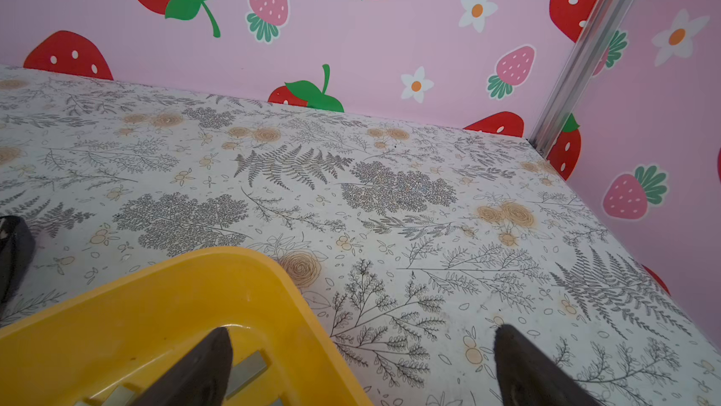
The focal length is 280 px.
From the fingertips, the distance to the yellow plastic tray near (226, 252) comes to 0.122 m.
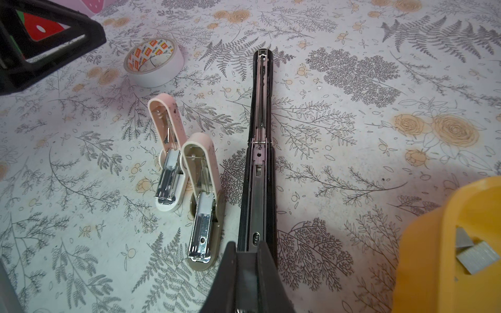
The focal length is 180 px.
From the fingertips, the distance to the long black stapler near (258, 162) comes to 0.086 m.
